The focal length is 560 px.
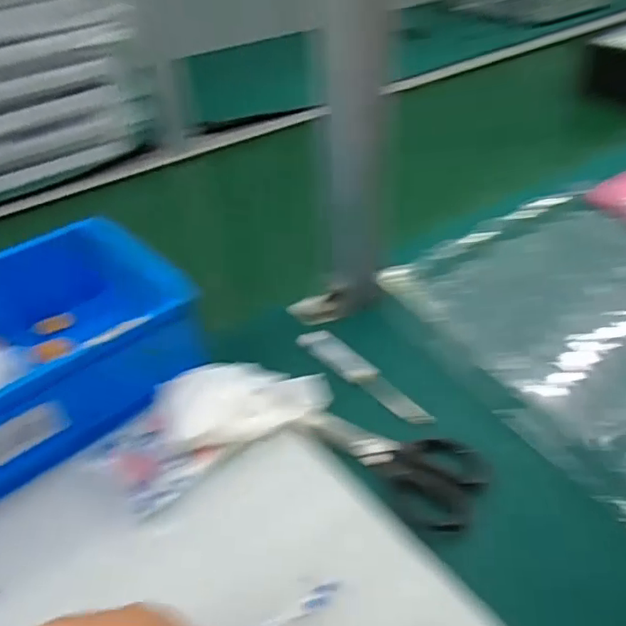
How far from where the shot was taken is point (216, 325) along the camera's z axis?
0.91m

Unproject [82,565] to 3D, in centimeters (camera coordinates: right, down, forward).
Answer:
(-14.6, 16.0, 35.8)

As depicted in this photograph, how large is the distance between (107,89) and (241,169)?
0.23 meters

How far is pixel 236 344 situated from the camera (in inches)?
36.70

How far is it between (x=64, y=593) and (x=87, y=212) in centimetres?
61.8

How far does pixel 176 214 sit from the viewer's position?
87.0 centimetres

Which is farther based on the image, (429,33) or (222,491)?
(429,33)

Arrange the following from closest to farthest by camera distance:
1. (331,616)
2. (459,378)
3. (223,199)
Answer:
(331,616)
(459,378)
(223,199)

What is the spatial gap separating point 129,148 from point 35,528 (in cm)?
59.1

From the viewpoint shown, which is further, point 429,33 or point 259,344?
point 429,33

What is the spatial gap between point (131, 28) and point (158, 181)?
0.21m

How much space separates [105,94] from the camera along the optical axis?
76.8 cm

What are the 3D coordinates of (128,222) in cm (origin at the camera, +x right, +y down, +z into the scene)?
(-28.4, -13.9, 86.5)

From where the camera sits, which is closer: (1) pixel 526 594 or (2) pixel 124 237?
(1) pixel 526 594

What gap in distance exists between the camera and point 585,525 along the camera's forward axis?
374mm

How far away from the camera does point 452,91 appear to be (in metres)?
0.97

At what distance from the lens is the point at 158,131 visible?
0.81 m

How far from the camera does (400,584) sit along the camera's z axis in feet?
1.17

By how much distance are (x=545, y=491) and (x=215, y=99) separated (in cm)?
70.7

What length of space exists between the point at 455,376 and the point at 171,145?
573 millimetres

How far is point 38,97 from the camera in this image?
2.382ft

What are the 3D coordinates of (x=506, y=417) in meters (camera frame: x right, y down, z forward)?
(0.146, 0.079, 0.425)

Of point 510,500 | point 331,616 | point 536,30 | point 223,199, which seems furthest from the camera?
point 536,30
